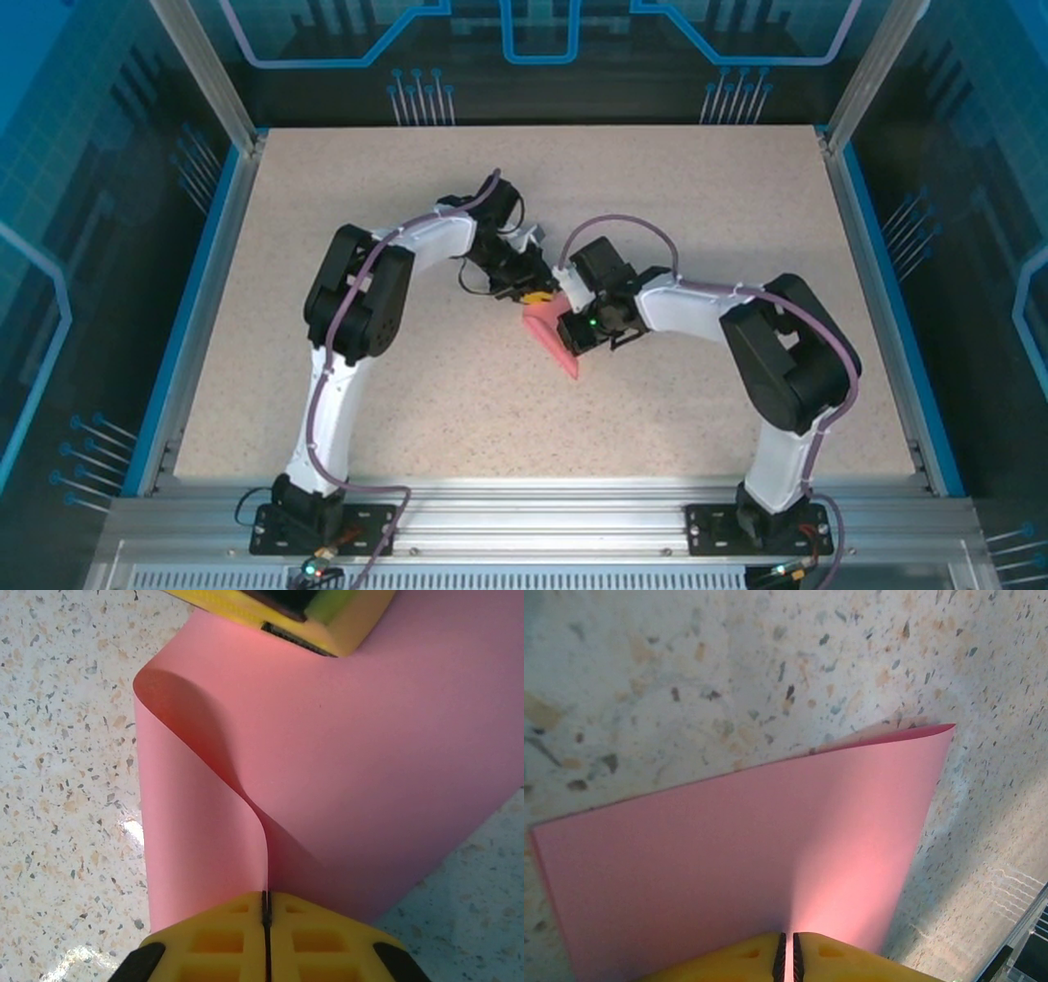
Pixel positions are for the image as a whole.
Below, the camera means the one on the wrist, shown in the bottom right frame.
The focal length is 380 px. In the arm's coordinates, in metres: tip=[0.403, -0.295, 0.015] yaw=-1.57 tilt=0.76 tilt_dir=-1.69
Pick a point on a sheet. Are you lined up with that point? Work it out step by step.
Sheet: pixel (765, 843)
Where the gripper would land if it went straight down: (782, 945)
Gap right in the image ≈ -0.005 m
Gap up in the image ≈ 0.034 m
Image right, in the arm's axes = (cos(yaw), sin(yaw)) = (cos(-1.57), sin(-1.57)) = (0.001, -1.000)
Image up, in the arm's axes = (-sin(yaw), cos(yaw)) = (1.000, 0.001)
Move = gap right × image right + gap up × image up = -0.005 × (0.001, -1.000) + 0.034 × (1.000, 0.001) = (0.034, 0.005) m
New position = tip + move = (0.403, -0.295) + (0.034, 0.005) = (0.437, -0.290) m
Length of the move = √(0.034² + 0.005²) = 0.034 m
Lined up (within 0.02 m)? 0.034 ≥ 0.02, so no
